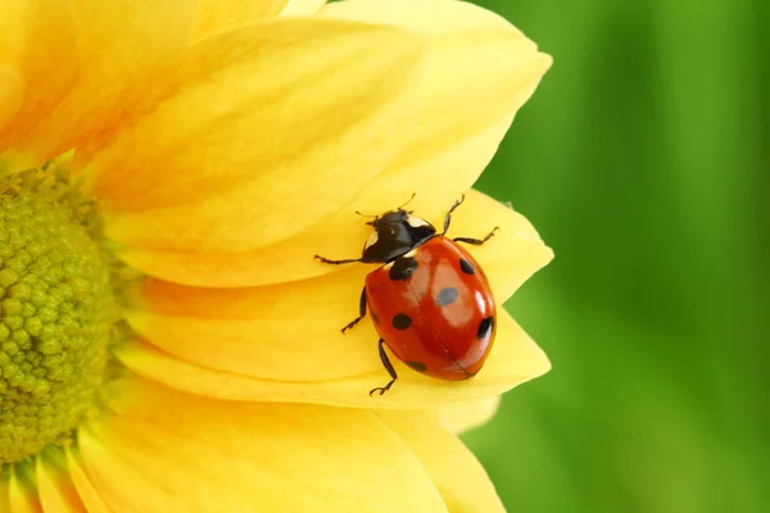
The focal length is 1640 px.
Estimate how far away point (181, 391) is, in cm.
6.8
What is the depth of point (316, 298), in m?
0.066
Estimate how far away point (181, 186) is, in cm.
6.3
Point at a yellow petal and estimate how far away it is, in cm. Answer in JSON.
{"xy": [354, 390], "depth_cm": 6.4}
